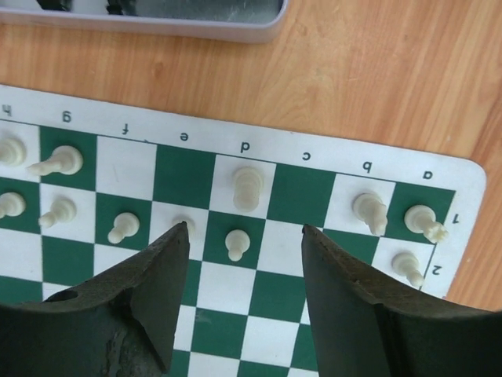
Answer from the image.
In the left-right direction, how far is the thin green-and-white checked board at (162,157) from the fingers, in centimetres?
Left 5.2 cm.
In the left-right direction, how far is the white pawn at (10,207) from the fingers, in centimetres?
Left 15.2 cm.
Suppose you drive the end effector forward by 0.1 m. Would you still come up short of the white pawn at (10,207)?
No.
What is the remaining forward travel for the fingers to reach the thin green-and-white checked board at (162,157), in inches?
2.7 in.
